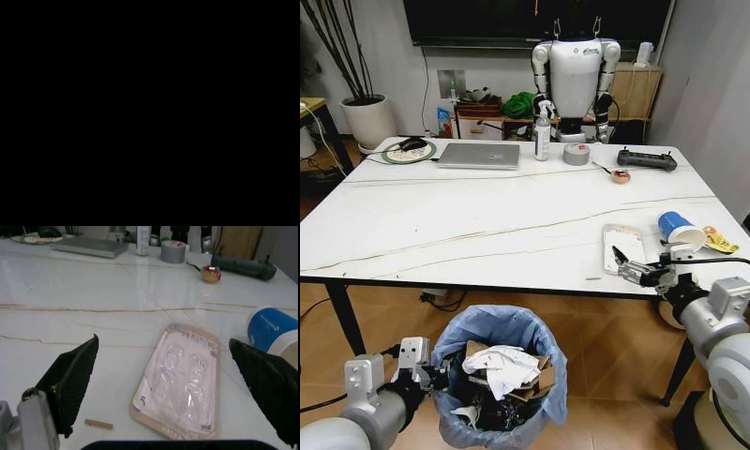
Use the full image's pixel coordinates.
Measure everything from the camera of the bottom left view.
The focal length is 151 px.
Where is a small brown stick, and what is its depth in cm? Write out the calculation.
Pixel: (98, 424)
Edges: (85, 421), (112, 427)
Apparent size = √((112 - 85)² + (427 - 421)²) = 28 px
Actual size ≈ 3.6 cm
Distance from the camera = focal length · actual size / apparent size = 151 · 3.6 / 28 = 19.4 cm
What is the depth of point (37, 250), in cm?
66.0
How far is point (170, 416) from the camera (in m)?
0.198
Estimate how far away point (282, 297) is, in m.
0.452
